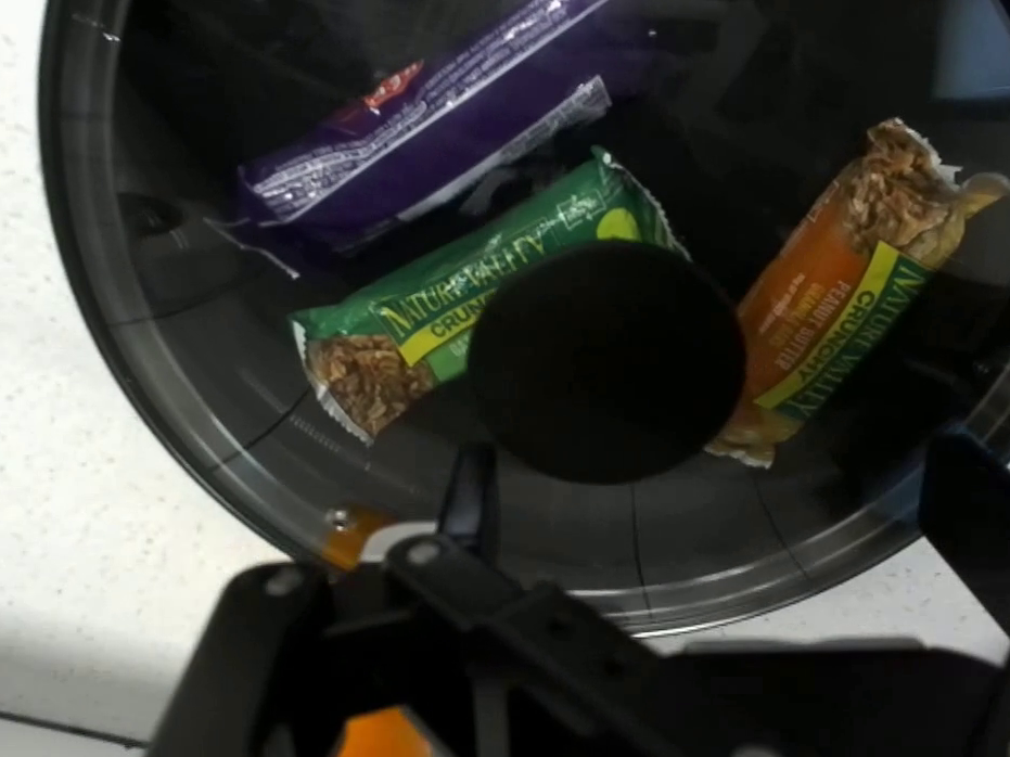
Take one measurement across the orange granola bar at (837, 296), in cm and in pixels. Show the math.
True size ≈ 4.4 cm
Endpoints: (782, 247), (883, 337)
Size in pixels = √((883 − 782)² + (337 − 247)²) = 135 px
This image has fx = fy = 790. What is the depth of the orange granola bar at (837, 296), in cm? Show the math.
Depth = focal length × true size / size in pixels = 790 × 4.4 / 135 = 25.7 cm
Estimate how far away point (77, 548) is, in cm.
34.3
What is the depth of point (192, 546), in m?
0.342
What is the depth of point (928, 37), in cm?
22.9
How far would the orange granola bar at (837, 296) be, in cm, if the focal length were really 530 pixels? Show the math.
Depth = focal length × true size / size in pixels = 530 × 4.4 / 135 = 17.3 cm
